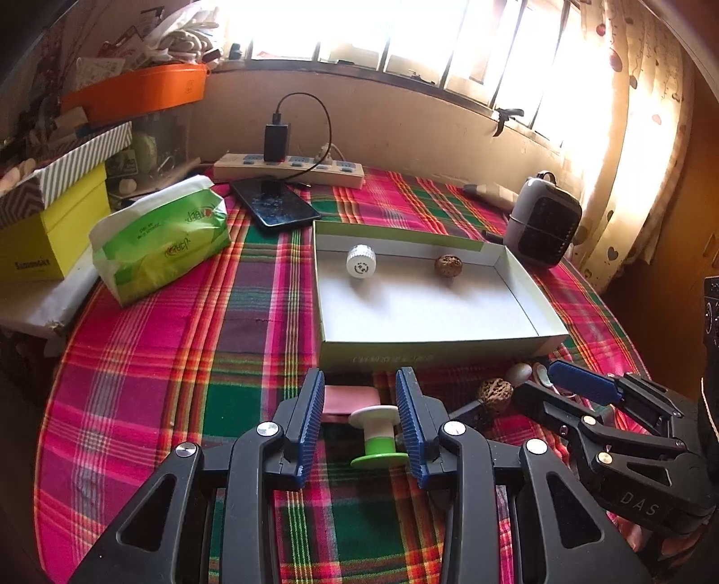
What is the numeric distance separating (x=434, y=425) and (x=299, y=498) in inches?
3.88

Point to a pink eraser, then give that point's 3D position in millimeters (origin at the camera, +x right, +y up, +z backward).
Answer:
[351, 399], at (-5, -53, -152)

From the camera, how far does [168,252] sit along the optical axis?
196mm

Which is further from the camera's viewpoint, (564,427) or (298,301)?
(298,301)

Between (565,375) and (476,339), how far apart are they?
7.3cm

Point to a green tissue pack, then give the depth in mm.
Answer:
(162, 238), 195 mm

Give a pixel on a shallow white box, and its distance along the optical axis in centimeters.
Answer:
[432,346], 17.7 centimeters

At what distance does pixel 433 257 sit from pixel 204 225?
0.801 feet

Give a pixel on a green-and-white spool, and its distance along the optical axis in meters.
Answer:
(376, 436), 0.137 meters

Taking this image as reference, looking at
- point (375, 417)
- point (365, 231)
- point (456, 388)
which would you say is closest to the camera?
point (375, 417)

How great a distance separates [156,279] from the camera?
0.190 m

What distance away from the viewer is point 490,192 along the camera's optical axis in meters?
0.512

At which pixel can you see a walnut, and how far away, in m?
[448,264], 0.273 m

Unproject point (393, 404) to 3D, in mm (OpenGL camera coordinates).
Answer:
(23, -66, -177)

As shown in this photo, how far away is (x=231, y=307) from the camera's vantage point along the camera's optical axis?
20.7 cm

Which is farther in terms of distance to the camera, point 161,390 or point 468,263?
point 468,263

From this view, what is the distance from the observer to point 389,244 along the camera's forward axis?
0.286 metres

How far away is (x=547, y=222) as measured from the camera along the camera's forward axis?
322 millimetres

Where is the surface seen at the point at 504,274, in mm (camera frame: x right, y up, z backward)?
(184, 39, -314)

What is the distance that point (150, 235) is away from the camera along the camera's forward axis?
19.0 cm

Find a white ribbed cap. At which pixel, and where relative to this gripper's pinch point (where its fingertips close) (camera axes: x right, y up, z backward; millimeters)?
(361, 261), offset (2, 74, -115)

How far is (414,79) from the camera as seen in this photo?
1.484ft

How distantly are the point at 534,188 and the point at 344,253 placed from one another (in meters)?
0.282
